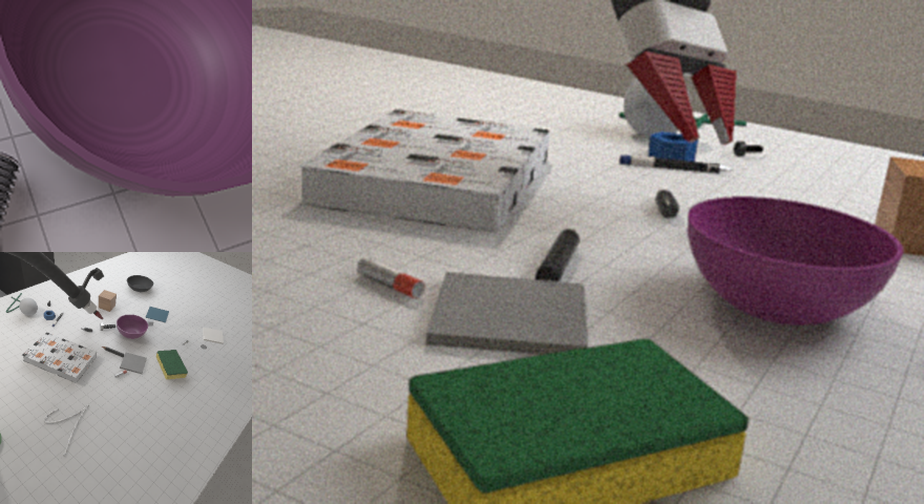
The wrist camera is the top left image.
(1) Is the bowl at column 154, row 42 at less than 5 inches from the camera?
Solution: no
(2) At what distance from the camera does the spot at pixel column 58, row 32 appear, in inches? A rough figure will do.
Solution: I'd estimate 9 inches.
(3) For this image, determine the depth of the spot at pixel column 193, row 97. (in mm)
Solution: It's roughly 247 millimetres from the lens.
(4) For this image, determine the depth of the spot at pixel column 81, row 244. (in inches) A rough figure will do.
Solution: Its depth is about 8 inches.
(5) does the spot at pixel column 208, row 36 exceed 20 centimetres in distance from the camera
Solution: yes
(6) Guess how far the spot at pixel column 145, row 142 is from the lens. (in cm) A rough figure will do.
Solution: 23 centimetres, roughly.
